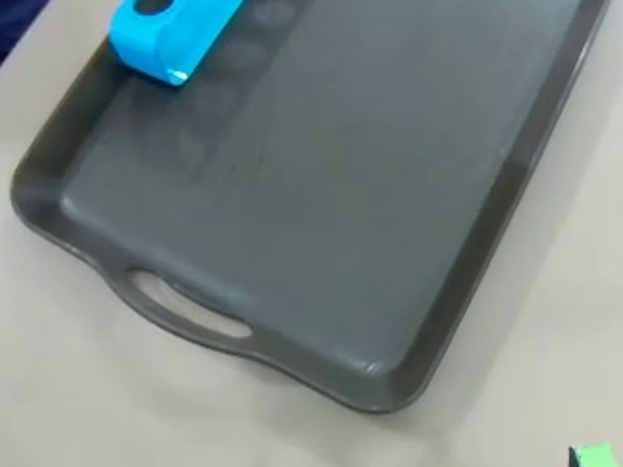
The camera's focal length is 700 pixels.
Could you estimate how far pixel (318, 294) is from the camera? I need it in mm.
408 millimeters

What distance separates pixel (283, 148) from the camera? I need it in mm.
439 millimeters

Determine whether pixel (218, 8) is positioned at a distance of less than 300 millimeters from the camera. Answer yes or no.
No

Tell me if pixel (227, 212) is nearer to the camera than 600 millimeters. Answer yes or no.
Yes

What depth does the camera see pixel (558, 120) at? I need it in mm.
403 millimeters

